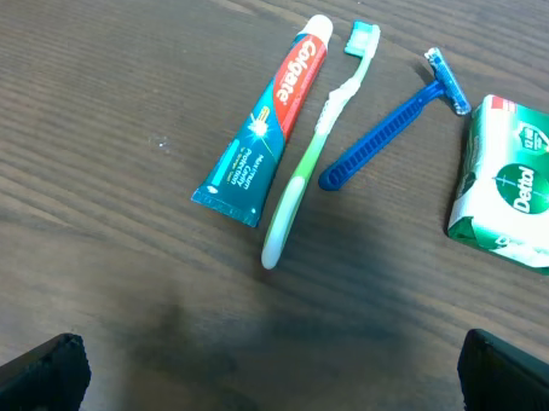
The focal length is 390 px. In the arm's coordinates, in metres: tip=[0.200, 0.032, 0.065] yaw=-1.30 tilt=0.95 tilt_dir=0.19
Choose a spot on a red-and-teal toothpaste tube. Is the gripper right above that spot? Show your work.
Red-and-teal toothpaste tube: at (232, 190)
Spot straight below the gripper: (241, 380)
Gap right in the picture ≈ -0.007 m
Gap up in the picture ≈ 0.086 m
Picture right, in the arm's axes = (cos(yaw), sin(yaw)) = (cos(-1.30), sin(-1.30)) = (0.267, -0.964)
Picture up, in the arm's axes = (-sin(yaw), cos(yaw)) = (0.964, 0.267)
Move = gap right × picture right + gap up × picture up = -0.007 × (0.267, -0.964) + 0.086 × (0.964, 0.267) = (0.081, 0.030) m
New position = tip + move = (0.200, 0.032) + (0.081, 0.030) = (0.281, 0.062) m
Length of the move = √(0.081² + 0.030²) = 0.086 m
Lined up (within 0.02 m)? 0.086 ≥ 0.02, so no
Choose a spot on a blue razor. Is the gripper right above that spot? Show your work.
Blue razor: at (445, 86)
Spot straight below the gripper: (241, 380)
Gap right in the picture ≈ 0.117 m
Gap up in the picture ≈ 0.165 m
Picture right, in the arm's axes = (cos(yaw), sin(yaw)) = (cos(-1.30), sin(-1.30)) = (0.267, -0.964)
Picture up, in the arm's axes = (-sin(yaw), cos(yaw)) = (0.964, 0.267)
Move = gap right × picture right + gap up × picture up = 0.117 × (0.267, -0.964) + 0.165 × (0.964, 0.267) = (0.190, -0.069) m
New position = tip + move = (0.200, 0.032) + (0.190, -0.069) = (0.390, -0.037) m
Length of the move = √(0.190² + (-0.069)²) = 0.202 m
Lined up (within 0.02 m)? 0.202 ≥ 0.02, so no
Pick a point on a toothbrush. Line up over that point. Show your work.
Toothbrush: at (364, 38)
Spot straight below the gripper: (241, 380)
Gap right in the picture ≈ 0.073 m
Gap up in the picture ≈ 0.207 m
Picture right, in the arm's axes = (cos(yaw), sin(yaw)) = (cos(-1.30), sin(-1.30)) = (0.267, -0.964)
Picture up, in the arm's axes = (-sin(yaw), cos(yaw)) = (0.964, 0.267)
Move = gap right × picture right + gap up × picture up = 0.073 × (0.267, -0.964) + 0.207 × (0.964, 0.267) = (0.219, -0.015) m
New position = tip + move = (0.200, 0.032) + (0.219, -0.015) = (0.419, 0.017) m
Length of the move = √(0.219² + (-0.015)²) = 0.220 m
Lined up to begin with (within 0.02 m)? 0.220 ≥ 0.02, so no
